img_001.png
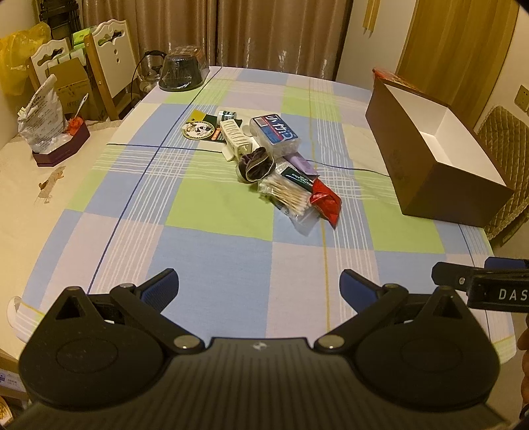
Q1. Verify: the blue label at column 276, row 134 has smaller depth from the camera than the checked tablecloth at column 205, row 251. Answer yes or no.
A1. no

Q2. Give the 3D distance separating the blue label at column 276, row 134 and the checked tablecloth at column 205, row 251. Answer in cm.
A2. 20.7 cm

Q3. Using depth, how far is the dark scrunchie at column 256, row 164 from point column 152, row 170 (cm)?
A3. 17.7 cm

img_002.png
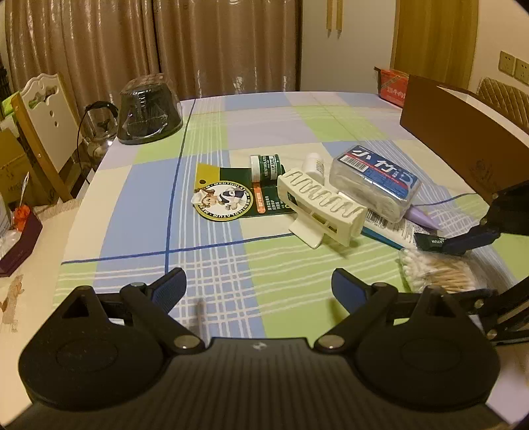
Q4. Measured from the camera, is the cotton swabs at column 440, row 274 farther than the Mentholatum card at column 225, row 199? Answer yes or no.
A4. no

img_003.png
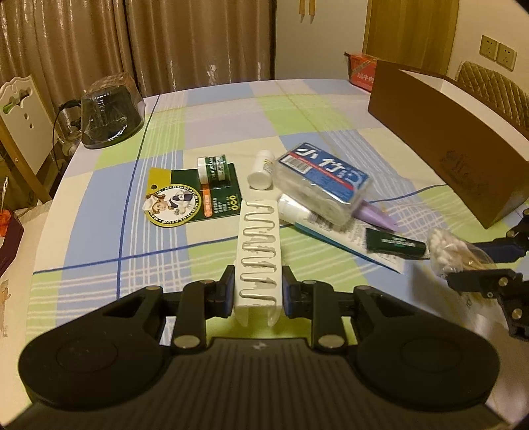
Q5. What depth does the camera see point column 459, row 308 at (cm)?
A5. 16.3 cm

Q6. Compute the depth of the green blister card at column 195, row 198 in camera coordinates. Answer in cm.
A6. 26.5 cm

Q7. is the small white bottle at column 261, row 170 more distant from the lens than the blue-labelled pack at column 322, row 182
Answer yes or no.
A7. yes

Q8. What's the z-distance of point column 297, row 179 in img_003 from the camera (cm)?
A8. 20.8 cm

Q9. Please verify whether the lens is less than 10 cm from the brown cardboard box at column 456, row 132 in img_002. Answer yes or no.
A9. no

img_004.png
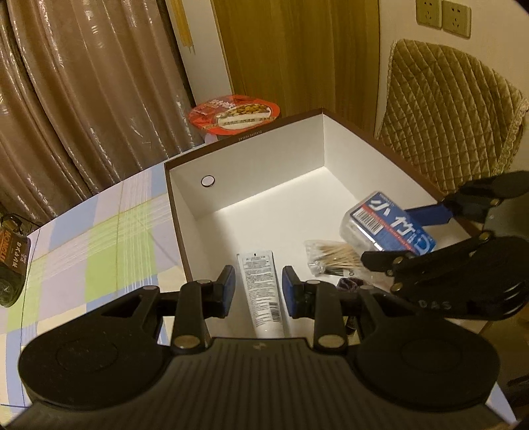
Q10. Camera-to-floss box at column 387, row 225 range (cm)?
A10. 18.4 cm

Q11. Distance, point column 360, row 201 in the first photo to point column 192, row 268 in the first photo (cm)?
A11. 26.9 cm

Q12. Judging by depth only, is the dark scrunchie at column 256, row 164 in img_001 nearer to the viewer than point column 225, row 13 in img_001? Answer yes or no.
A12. yes

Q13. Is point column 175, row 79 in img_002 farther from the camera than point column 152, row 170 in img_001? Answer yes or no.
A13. yes

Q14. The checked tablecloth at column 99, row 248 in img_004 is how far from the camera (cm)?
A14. 37.1 cm

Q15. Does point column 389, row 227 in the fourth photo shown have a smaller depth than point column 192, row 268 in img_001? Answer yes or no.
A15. yes

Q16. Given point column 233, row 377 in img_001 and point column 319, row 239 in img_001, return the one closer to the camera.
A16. point column 233, row 377 in img_001

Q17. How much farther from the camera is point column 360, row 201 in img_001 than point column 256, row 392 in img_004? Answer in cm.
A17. 32.6 cm

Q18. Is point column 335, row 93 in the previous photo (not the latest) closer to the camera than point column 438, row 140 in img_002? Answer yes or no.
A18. no

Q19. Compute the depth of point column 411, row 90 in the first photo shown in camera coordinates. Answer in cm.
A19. 48.1 cm

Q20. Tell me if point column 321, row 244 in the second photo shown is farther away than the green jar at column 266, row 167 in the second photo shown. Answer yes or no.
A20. no

